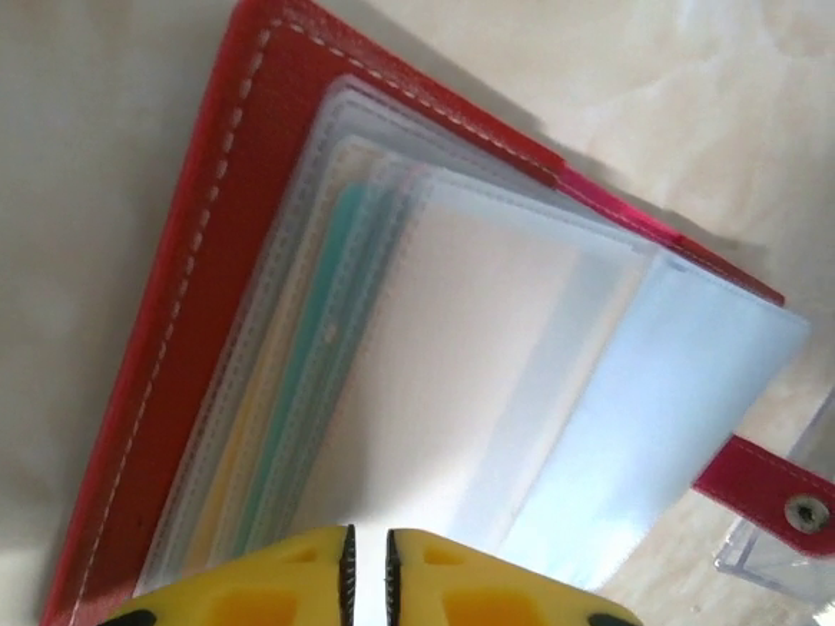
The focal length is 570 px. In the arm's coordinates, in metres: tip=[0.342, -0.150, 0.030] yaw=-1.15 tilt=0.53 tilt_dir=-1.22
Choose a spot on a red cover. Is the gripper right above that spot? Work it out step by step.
Red cover: at (285, 49)
Where the gripper would land: (353, 529)
Gap right in the image ≈ -0.005 m
Gap up in the image ≈ 0.075 m
Image right, in the arm's axes = (cos(yaw), sin(yaw)) = (cos(-1.15), sin(-1.15)) = (0.408, -0.913)
Image up, in the arm's axes = (-sin(yaw), cos(yaw)) = (0.913, 0.408)
Move = gap right * image right + gap up * image up = -0.005 * (0.408, -0.913) + 0.075 * (0.913, 0.408) = (0.066, 0.035) m
New position = tip + move = (0.342, -0.150) + (0.066, 0.035) = (0.408, -0.115) m
Distance to move = sqrt(0.066^2 + 0.035^2) = 0.075 m
Lined up (within 0.02 m)? 0.075 >= 0.02, so no
